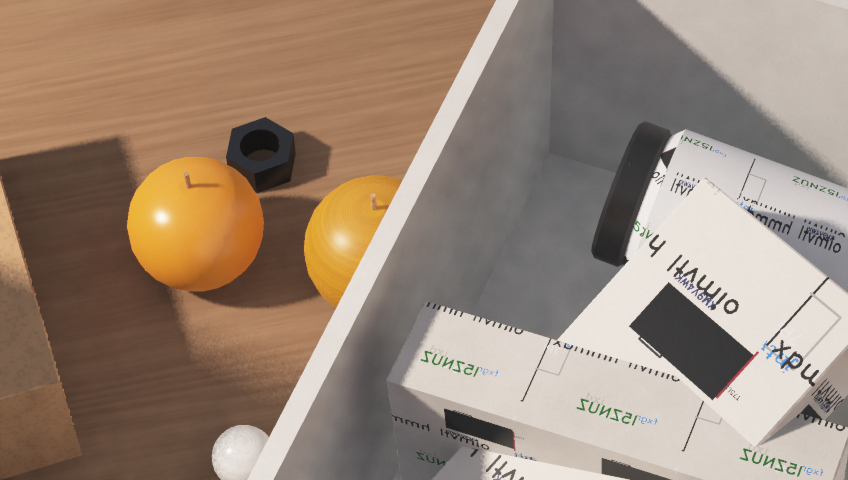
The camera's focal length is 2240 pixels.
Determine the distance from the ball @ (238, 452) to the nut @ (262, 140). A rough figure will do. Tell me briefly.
Best guess: 199 millimetres.

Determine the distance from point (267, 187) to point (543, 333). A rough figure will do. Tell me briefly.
Best guess: 166 millimetres.

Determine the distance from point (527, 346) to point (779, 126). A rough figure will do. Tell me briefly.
Best guess: 225 millimetres.

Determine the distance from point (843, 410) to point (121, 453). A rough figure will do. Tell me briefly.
Best guess: 343 millimetres.

